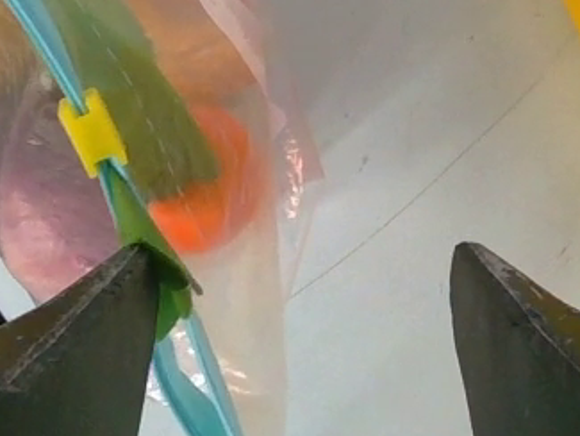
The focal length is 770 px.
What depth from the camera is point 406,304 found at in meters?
0.371

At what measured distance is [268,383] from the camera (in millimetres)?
361

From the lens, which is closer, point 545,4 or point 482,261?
point 482,261

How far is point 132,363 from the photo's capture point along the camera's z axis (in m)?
0.123

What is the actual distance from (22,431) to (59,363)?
0.041 ft

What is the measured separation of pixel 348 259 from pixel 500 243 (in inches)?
2.93

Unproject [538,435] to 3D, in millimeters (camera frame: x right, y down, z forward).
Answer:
(29, 25, 91)

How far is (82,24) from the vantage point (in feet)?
0.497

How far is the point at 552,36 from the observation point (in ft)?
1.274

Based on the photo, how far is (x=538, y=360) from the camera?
0.090 m

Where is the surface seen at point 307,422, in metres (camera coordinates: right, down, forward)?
(0.008, 0.095, 0.365)

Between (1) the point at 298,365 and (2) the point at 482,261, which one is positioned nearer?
(2) the point at 482,261

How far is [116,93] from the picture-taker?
0.155 m

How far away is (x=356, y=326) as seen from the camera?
37.0 centimetres

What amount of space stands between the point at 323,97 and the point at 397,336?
0.124m

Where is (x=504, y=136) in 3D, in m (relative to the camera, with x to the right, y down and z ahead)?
(0.108, -0.041, 0.382)

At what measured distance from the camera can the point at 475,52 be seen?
0.388 metres

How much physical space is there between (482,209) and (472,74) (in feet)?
0.230

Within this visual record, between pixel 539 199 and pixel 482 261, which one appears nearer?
pixel 482 261

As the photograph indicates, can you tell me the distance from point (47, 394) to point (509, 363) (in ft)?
0.189

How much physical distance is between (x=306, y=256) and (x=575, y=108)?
0.155 m
